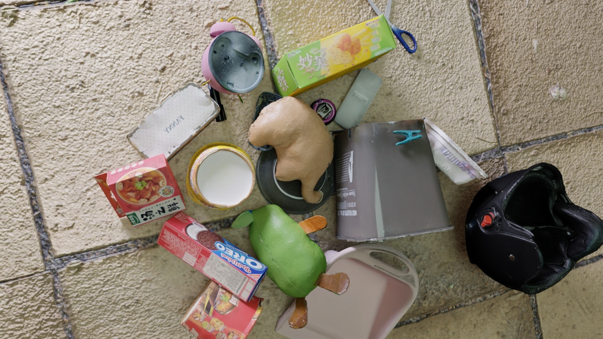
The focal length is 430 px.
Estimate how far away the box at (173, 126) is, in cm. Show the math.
Edge pixels: (142, 154), (207, 93)
True size ≈ 16.8 cm
Size in pixels = √((207 - 142)² + (154 - 93)²) = 89 px
Distance from the camera = focal length · true size / size in pixels = 430 · 16.8 / 89 = 81.2 cm
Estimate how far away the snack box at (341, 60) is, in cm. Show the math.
Edge pixels: (273, 80), (391, 30)
True size ≈ 25.0 cm
Size in pixels = √((391 - 273)² + (80 - 30)²) = 128 px
Distance from the camera = focal length · true size / size in pixels = 430 · 25.0 / 128 = 84.0 cm
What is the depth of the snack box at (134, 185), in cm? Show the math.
Edge pixels: (109, 202), (175, 179)
True size ≈ 12.7 cm
Size in pixels = √((175 - 109)² + (202 - 179)²) = 70 px
Distance from the camera = focal length · true size / size in pixels = 430 · 12.7 / 70 = 78.0 cm
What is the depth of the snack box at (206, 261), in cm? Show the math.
Edge pixels: (163, 224), (258, 286)
True size ≈ 21.2 cm
Size in pixels = √((258 - 163)² + (286 - 224)²) = 113 px
Distance from the camera = focal length · true size / size in pixels = 430 · 21.2 / 113 = 80.7 cm
